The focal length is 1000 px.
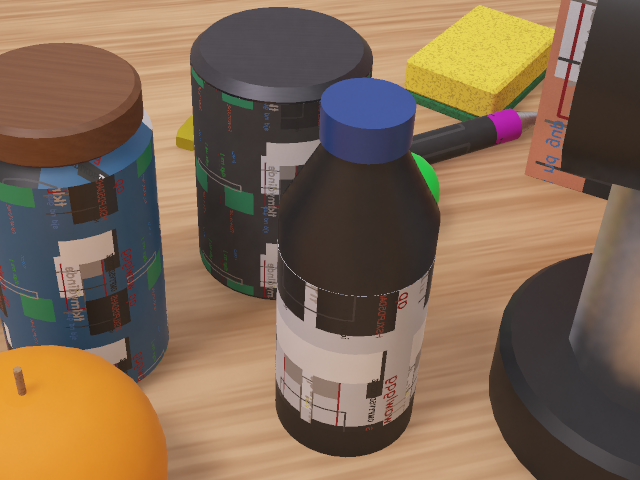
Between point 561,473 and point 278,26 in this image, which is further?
point 278,26

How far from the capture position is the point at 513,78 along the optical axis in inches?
21.89

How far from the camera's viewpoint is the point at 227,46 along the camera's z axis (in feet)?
1.308

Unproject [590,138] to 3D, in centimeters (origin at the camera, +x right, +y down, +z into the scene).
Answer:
(7.9, -2.9, 29.0)

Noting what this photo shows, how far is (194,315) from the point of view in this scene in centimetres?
43.7

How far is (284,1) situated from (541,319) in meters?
0.355

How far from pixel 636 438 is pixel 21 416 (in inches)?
8.15

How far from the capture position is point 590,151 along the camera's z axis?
0.963ft

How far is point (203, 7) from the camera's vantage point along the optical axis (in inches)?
25.97

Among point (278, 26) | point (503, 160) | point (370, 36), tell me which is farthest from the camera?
point (370, 36)

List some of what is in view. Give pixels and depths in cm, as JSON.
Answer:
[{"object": "sponge", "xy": [480, 65], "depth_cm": 56.2}, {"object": "jar", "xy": [79, 207], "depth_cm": 33.2}]

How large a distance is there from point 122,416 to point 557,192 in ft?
0.951

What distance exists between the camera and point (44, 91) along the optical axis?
33.2 cm

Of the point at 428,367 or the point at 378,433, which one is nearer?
the point at 378,433

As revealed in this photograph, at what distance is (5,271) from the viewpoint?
355mm

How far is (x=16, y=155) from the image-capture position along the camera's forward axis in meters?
0.320

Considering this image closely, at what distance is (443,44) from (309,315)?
0.286 metres

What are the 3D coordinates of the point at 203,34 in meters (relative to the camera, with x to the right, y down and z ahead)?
(-0.047, -0.083, 0.405)
